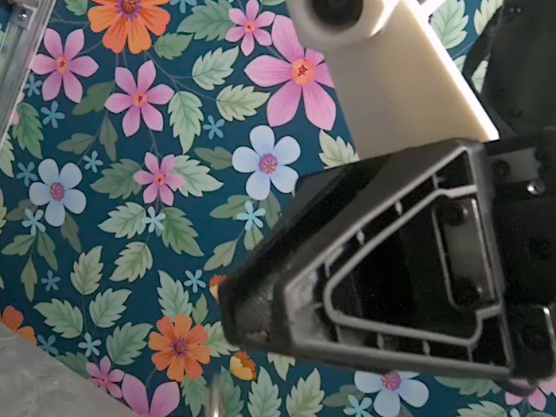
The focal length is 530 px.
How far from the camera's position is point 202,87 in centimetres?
68.5

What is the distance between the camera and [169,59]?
0.68 m

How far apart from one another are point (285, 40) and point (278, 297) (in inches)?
22.65

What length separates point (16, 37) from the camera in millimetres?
678

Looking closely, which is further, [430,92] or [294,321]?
[430,92]

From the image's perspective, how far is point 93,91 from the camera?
0.70 m

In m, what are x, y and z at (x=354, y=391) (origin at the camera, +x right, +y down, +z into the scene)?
(0.092, 0.216, 0.725)

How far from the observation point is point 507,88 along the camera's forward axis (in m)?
0.24

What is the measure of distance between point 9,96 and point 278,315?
70.5 centimetres

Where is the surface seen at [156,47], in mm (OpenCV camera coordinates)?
(-166, -202, 683)

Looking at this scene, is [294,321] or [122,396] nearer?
[294,321]

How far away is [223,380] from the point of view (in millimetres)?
744

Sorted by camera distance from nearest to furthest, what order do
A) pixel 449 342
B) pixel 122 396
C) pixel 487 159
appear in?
pixel 449 342 < pixel 487 159 < pixel 122 396

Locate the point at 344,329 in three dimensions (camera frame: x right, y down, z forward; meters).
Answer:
(0.016, 0.028, 0.142)

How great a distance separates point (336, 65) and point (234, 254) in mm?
534

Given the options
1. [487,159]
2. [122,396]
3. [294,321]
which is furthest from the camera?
[122,396]

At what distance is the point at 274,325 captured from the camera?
0.433 feet

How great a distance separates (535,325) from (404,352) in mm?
44

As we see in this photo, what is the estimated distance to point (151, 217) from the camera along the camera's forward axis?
721mm

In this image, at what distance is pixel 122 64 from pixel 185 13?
0.11 meters

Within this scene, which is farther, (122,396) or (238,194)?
(122,396)

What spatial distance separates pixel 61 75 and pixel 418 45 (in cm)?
64.0

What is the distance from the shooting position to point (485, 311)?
0.544 feet
